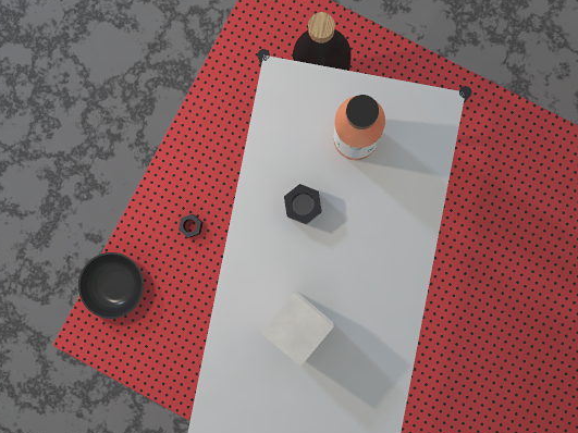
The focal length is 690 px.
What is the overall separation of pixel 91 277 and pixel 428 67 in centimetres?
61.6

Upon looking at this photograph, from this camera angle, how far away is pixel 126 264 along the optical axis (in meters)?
1.079

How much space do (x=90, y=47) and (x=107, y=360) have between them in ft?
3.817

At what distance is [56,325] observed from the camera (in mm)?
1926

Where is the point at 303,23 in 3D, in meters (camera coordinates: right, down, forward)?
(0.022, -0.304, 1.100)

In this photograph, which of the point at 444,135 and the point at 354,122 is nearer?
the point at 354,122

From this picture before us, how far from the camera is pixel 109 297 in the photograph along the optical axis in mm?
1084

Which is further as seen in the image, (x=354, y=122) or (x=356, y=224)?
(x=356, y=224)

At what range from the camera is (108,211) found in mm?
1938

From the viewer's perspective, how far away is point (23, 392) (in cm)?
191.9

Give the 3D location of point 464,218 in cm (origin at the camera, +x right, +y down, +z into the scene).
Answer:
(27.0, 0.3, 106.7)

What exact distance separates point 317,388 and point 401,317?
12.2 cm

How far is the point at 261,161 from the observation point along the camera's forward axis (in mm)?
784

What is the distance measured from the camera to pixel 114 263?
1083 mm

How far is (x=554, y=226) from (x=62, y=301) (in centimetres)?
136.9

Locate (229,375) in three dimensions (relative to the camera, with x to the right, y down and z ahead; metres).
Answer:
(-0.067, 0.178, 0.771)

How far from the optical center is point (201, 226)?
1.086m

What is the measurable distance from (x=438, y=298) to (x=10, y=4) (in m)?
1.557

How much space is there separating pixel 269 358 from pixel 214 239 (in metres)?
0.351

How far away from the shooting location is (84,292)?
1069 mm
